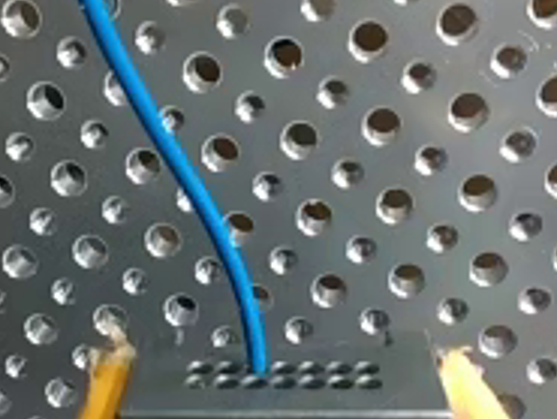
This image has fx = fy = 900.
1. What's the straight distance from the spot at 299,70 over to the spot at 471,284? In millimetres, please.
69mm
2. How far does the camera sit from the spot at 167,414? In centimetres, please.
10.6cm
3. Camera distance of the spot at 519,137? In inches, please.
8.6in
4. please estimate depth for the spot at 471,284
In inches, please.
9.0in
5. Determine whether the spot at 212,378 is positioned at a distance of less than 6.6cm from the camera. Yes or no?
no
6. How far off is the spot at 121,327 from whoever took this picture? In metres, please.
0.244m
